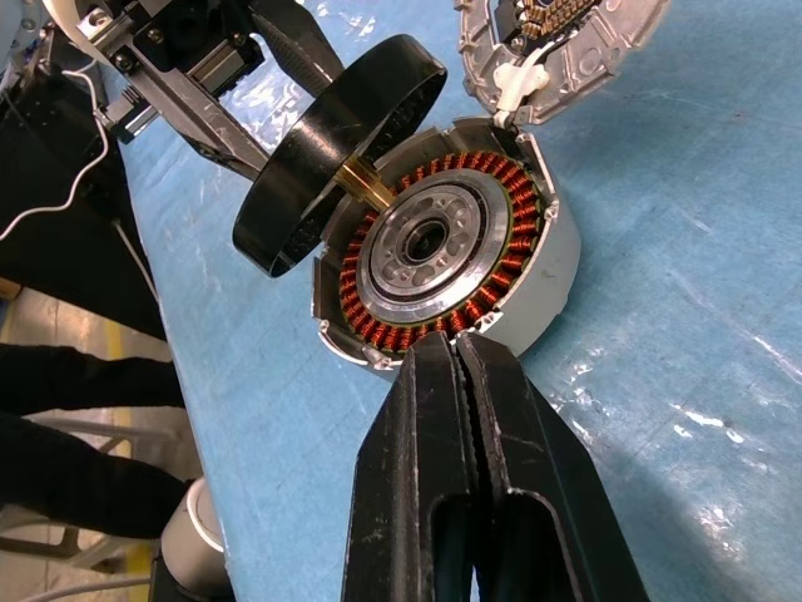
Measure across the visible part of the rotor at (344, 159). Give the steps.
True span ≈ 7.1 cm
Edge pixels: (257, 263), (431, 58)
Span in pixels = sqrt((431 - 257)^2 + (263 - 58)^2) = 269 px
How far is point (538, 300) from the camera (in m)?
0.131
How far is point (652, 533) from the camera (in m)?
0.113
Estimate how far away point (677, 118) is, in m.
0.155
